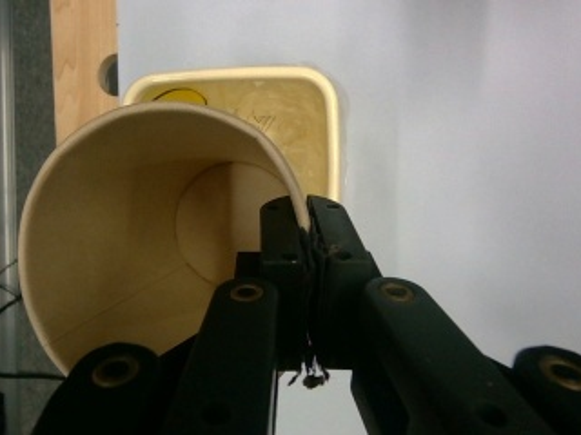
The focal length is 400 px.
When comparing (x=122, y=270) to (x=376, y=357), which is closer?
(x=376, y=357)

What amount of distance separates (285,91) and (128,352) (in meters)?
0.269

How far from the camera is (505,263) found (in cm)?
40.3

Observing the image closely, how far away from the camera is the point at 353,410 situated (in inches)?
16.81

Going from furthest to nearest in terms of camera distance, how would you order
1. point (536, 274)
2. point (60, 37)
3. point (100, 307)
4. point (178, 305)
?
point (60, 37)
point (536, 274)
point (178, 305)
point (100, 307)

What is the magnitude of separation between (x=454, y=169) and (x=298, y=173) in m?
0.155

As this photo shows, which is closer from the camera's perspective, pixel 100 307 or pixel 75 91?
pixel 100 307

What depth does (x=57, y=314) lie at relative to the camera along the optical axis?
101 millimetres

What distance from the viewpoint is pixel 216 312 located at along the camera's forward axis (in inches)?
2.65

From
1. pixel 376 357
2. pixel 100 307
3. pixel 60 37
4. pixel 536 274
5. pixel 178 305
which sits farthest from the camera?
pixel 60 37

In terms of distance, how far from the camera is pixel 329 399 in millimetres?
429

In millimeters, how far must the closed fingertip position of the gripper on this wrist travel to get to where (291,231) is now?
21

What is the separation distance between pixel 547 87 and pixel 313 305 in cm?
41.2

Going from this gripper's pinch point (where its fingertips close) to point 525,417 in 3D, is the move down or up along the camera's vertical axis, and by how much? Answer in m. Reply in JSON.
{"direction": "down", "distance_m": 0.017}

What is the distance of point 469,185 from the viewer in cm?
40.2

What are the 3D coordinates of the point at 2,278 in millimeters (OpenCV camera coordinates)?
(-925, 196, 1192)

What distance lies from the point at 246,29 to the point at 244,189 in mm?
307

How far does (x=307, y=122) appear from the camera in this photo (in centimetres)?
37.1

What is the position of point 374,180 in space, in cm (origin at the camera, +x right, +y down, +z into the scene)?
(8.6, -3.8, 41.2)

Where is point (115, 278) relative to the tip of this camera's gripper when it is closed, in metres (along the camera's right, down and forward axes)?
(-0.064, 0.014, 0.023)

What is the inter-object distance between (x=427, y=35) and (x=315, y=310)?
39.5cm

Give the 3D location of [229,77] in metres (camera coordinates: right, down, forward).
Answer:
(-0.043, -0.099, 0.274)

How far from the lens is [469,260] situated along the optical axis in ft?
1.333

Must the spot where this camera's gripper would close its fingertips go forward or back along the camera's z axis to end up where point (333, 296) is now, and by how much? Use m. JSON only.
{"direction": "back", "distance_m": 0.033}

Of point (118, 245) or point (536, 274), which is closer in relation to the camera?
point (118, 245)

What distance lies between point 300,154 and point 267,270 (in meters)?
0.334

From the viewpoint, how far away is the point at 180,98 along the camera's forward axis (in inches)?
12.15
